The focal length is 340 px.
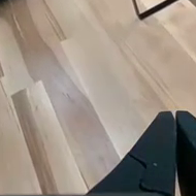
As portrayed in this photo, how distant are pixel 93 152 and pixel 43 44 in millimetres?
202

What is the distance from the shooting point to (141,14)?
0.48m

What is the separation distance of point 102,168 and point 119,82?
111 mm

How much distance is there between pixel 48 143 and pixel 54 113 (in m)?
0.04

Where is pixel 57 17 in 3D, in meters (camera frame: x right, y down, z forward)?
(-0.063, -0.128, 0.536)

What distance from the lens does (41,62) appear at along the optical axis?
488mm

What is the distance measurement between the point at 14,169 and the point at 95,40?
0.20m

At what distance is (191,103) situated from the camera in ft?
1.23

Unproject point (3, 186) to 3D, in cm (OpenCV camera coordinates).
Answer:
(-10.1, 9.6, 39.6)

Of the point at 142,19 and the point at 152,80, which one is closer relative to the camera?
the point at 152,80

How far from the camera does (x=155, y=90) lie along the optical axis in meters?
0.40

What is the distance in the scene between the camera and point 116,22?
1.602ft

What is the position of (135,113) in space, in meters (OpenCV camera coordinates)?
(0.045, 0.018, 0.391)

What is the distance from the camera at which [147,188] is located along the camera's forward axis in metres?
0.06

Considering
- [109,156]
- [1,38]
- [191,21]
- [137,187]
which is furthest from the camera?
[1,38]

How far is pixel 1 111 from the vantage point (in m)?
0.46

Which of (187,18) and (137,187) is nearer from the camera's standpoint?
(137,187)

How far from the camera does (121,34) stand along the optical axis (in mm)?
470

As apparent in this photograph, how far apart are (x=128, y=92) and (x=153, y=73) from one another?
0.129 ft

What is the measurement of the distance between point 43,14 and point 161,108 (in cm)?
27.3

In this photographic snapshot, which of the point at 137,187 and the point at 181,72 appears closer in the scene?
the point at 137,187

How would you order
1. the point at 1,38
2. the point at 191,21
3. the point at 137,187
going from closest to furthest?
the point at 137,187, the point at 191,21, the point at 1,38

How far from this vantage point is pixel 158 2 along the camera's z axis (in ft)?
1.58
